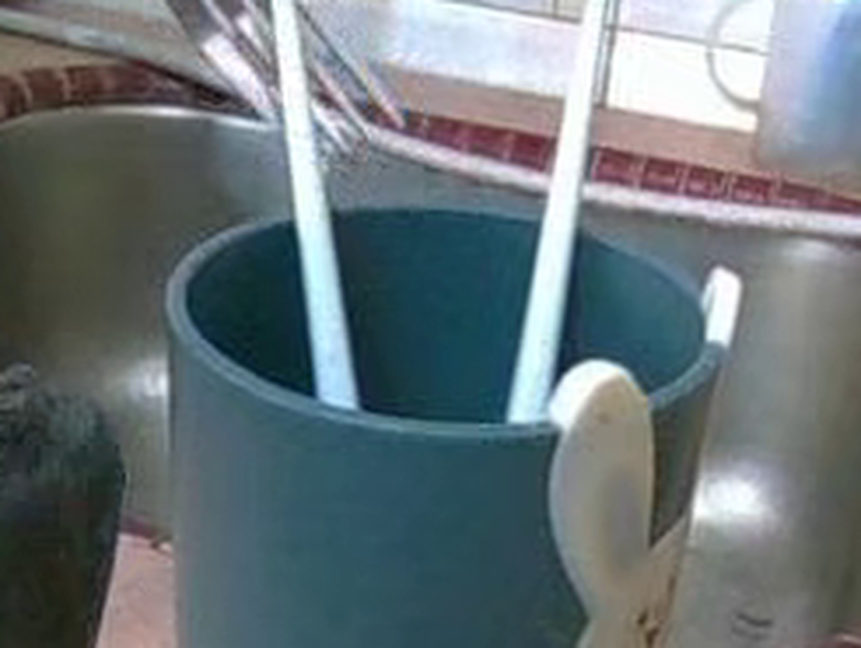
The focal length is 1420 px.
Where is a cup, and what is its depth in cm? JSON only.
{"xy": [411, 551], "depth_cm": 18.6}
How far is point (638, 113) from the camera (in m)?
0.661
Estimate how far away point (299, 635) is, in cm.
19.6
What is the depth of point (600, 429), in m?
0.179
